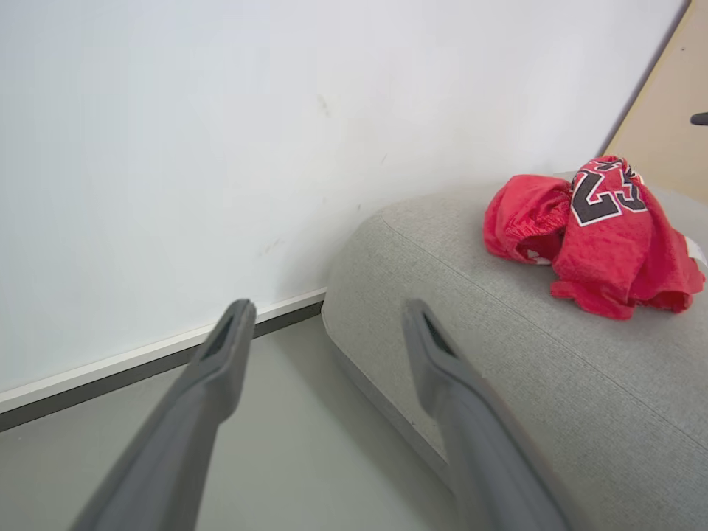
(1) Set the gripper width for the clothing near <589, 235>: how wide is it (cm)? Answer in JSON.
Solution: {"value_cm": 15.2}
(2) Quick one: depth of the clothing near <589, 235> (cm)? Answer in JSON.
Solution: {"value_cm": 36.1}
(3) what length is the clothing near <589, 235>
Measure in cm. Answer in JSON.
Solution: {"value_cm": 22.0}
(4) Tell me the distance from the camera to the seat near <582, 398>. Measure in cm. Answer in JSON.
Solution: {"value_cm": 33.5}
